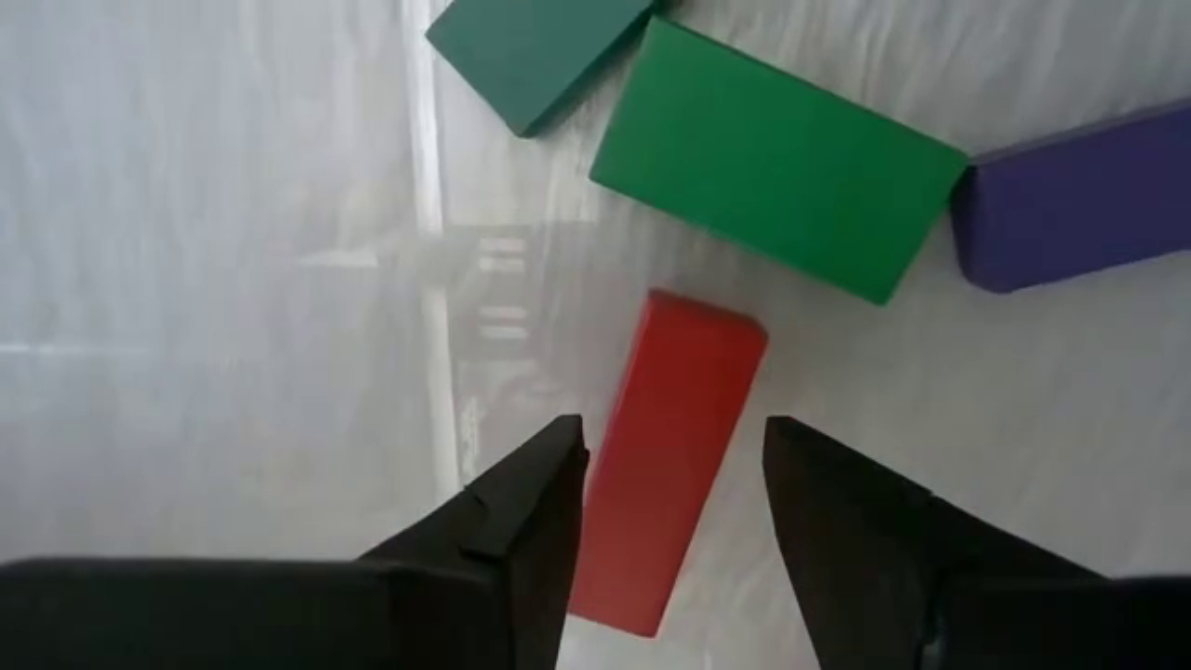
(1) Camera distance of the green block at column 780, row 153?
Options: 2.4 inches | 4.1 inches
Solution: 4.1 inches
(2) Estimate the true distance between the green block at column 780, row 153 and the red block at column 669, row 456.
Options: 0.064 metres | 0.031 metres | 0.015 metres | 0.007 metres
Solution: 0.064 metres
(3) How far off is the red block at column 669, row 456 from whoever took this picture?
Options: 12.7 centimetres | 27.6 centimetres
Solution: 12.7 centimetres
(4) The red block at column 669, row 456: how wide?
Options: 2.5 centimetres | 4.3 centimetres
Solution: 2.5 centimetres
